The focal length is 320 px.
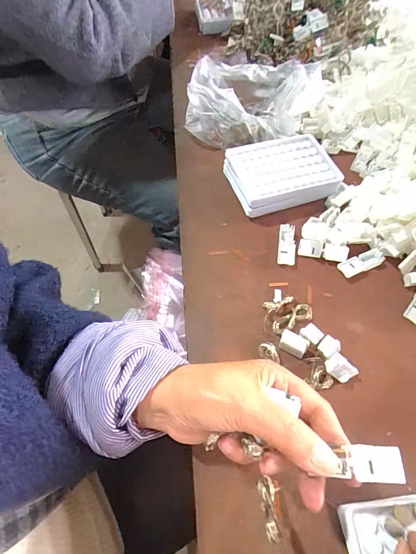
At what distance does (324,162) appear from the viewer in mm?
439

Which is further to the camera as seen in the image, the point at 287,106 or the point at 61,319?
the point at 287,106

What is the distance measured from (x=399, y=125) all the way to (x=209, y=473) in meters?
0.522

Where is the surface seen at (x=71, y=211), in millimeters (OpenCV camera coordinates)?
(-475, -227, 1108)

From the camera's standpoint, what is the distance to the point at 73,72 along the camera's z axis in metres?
0.564

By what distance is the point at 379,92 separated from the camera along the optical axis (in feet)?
1.587

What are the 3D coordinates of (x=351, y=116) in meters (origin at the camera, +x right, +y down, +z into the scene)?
(0.222, -0.248, 0.493)

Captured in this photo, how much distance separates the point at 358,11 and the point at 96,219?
3.746ft

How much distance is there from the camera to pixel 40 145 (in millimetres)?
703

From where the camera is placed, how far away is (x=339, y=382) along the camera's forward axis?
1.008 feet

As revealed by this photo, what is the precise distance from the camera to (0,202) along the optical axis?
1.613 metres

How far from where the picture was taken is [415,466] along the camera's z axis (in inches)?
10.63

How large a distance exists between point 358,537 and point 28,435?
0.798ft

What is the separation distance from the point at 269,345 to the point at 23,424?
0.219 meters

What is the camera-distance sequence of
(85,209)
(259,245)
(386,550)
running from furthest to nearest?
(85,209) → (259,245) → (386,550)

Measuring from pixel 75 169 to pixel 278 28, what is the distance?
51.0 cm

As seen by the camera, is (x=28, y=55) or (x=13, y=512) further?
(x=28, y=55)

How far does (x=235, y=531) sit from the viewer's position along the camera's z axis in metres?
0.253

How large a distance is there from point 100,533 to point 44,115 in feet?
2.469

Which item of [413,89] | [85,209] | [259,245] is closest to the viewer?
[259,245]

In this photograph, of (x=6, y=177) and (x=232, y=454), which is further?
(x=6, y=177)

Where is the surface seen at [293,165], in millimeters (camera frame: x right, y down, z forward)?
(115, -151, 428)

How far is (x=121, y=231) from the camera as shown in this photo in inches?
52.67
